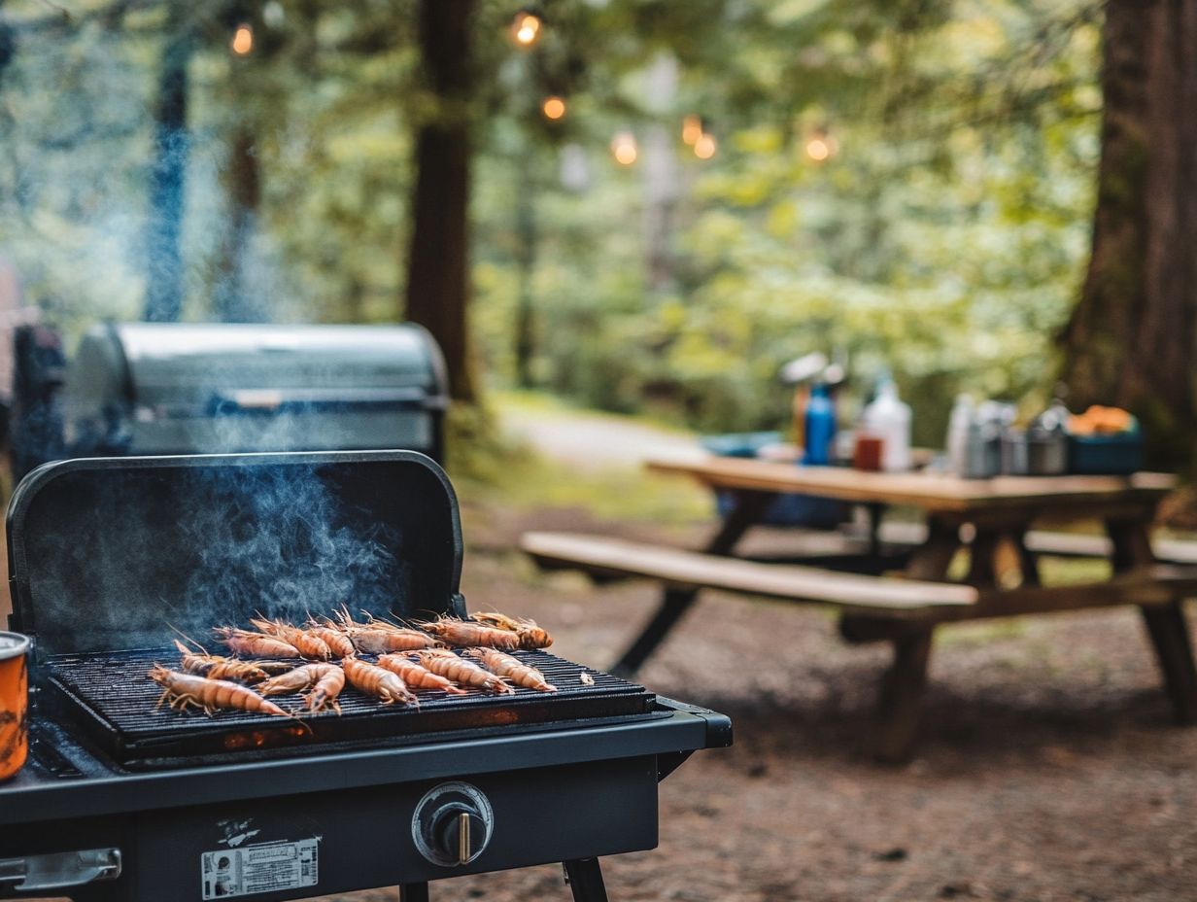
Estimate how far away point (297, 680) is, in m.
2.012
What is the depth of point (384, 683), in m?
2.029
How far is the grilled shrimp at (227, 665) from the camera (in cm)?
208.4
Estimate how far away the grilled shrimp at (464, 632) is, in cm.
241.6
